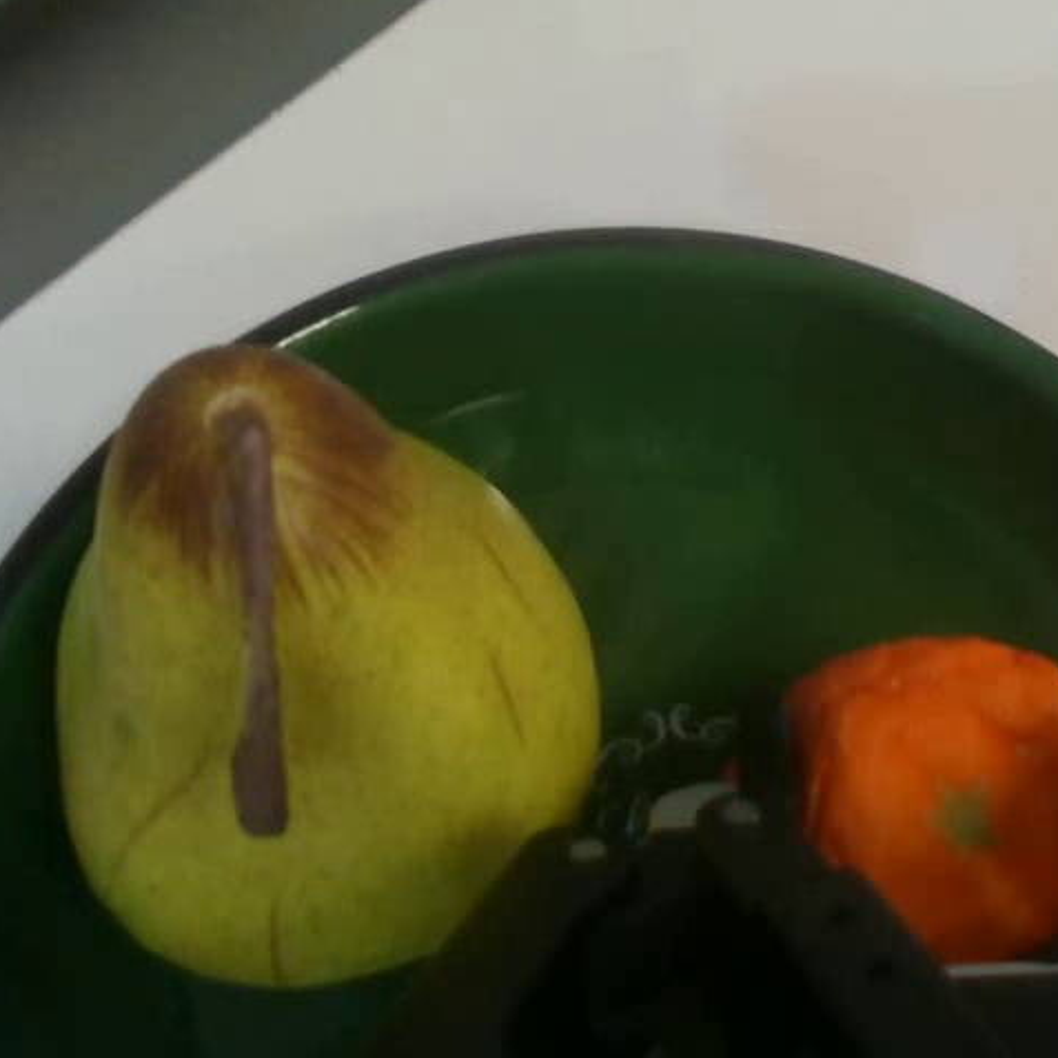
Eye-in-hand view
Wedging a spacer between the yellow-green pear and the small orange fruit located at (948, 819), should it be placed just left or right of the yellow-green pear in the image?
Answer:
right
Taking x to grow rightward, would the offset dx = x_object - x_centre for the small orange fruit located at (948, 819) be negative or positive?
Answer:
positive
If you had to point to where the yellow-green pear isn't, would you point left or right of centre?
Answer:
right
